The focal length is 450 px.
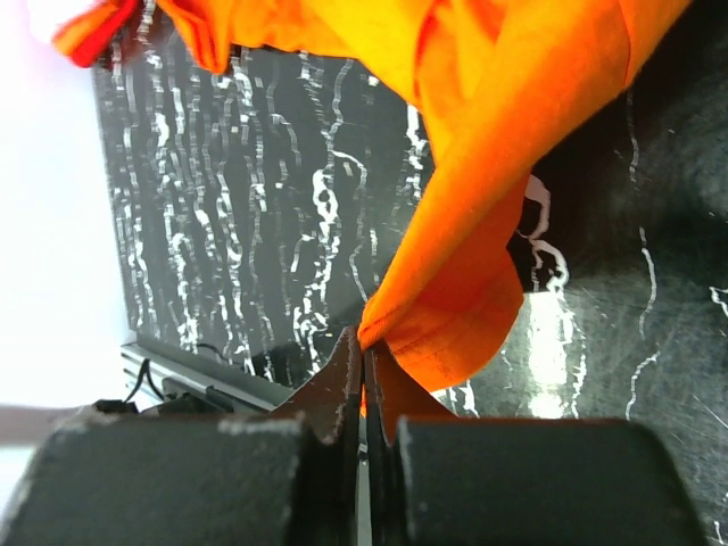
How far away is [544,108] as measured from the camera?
13.3 centimetres

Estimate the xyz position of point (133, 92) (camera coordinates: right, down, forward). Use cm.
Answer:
(-31.9, -25.2, 59.9)

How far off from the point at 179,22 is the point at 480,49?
0.325 meters

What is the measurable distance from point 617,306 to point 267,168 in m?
0.310

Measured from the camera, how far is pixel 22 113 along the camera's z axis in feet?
2.225

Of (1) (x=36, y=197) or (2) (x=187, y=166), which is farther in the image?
(1) (x=36, y=197)

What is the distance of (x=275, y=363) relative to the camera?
1.481 feet

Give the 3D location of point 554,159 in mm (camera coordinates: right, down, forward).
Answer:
(98, -62, 233)

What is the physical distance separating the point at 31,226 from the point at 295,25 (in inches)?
23.76

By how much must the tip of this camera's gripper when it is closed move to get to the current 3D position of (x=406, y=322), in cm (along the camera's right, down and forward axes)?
(1.5, -0.4, 0.3)

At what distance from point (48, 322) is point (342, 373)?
80.9 centimetres

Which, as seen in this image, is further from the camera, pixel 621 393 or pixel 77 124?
pixel 77 124

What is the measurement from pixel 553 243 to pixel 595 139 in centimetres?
5.6

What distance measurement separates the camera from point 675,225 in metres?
0.201

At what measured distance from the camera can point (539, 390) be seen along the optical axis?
0.258 meters

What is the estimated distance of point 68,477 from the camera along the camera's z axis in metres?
0.031

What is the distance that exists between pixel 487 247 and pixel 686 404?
0.123 meters

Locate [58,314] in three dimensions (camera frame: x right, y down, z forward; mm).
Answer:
(-514, 60, 730)

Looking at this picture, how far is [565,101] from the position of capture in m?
0.136

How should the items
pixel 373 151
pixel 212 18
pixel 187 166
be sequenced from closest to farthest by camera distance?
pixel 373 151, pixel 212 18, pixel 187 166

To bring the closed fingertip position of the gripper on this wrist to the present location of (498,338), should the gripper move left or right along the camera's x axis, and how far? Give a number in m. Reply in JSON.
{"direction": "right", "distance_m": 0.058}

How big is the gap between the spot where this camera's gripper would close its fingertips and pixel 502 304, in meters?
0.088

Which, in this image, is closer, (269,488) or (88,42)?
(269,488)

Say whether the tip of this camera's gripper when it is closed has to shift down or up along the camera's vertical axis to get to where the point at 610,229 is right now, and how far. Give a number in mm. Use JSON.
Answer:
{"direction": "up", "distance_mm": 44}

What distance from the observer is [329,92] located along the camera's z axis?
341 mm

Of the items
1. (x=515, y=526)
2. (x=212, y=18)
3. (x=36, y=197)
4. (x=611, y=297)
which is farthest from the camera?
(x=36, y=197)

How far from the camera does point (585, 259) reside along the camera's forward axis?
23.0 cm
